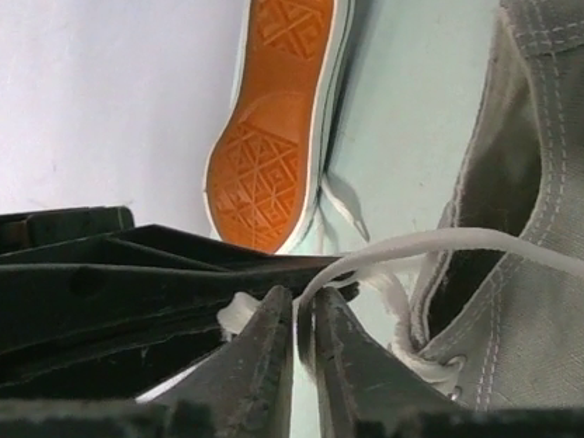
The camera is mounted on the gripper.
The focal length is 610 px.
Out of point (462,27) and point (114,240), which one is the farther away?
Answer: Point (462,27)
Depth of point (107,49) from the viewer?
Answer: 73.3 centimeters
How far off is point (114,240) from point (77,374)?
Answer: 5.3 centimeters
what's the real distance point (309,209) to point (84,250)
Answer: 26.0 centimeters
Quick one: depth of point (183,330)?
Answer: 16.5 centimeters
